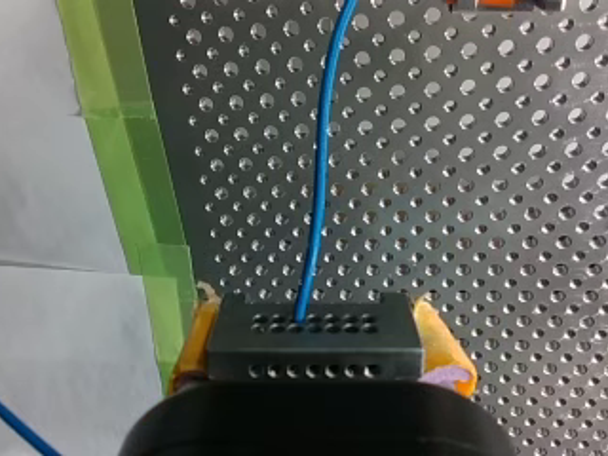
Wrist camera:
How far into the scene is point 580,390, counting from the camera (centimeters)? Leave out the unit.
40.9
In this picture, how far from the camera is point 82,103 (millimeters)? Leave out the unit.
378
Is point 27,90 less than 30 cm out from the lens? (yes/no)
no
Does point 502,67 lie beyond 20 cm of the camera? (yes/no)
yes
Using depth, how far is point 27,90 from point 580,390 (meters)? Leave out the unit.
0.434
